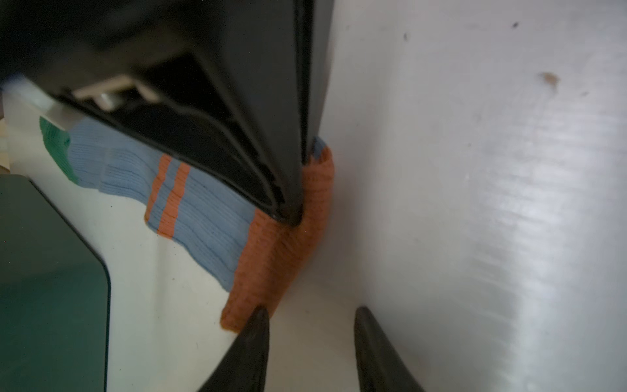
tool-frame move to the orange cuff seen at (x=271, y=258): 2 cm left / 2 cm up / 2 cm forward
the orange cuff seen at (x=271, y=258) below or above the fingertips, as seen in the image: above
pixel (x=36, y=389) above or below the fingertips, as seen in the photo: below
